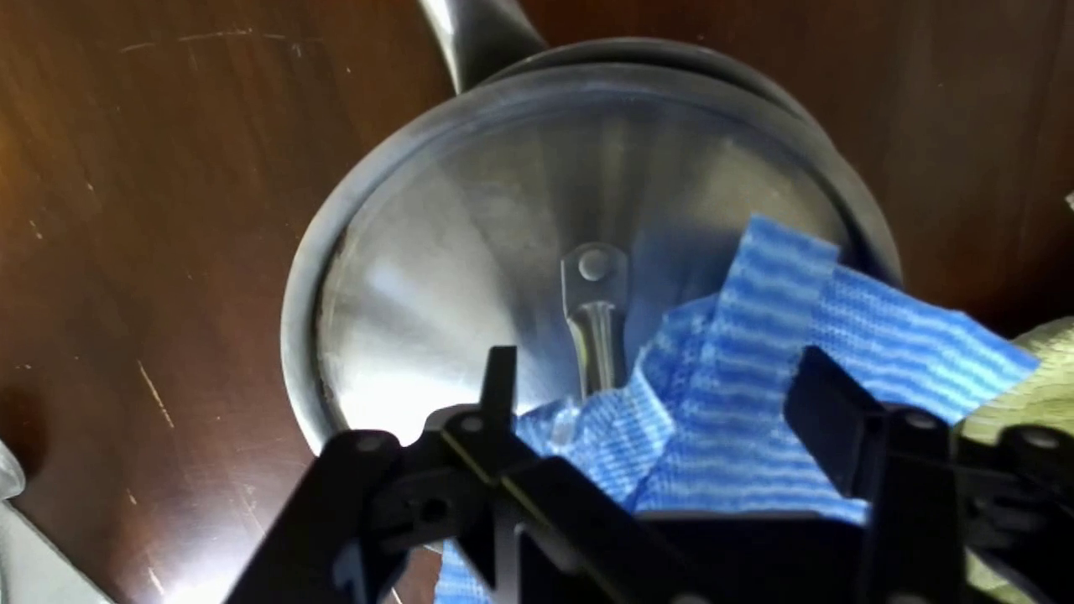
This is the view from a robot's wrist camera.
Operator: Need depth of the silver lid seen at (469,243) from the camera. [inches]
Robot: roughly 6.8 inches
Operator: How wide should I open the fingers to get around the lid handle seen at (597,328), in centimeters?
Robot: roughly 1.6 centimeters
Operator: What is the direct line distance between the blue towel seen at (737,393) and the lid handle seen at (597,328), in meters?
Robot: roughly 0.040 meters
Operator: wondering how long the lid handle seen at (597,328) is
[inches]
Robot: roughly 1.6 inches
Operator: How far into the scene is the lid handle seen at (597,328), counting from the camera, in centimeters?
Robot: roughly 16.9 centimeters
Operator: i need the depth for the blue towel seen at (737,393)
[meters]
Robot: roughly 0.157 meters
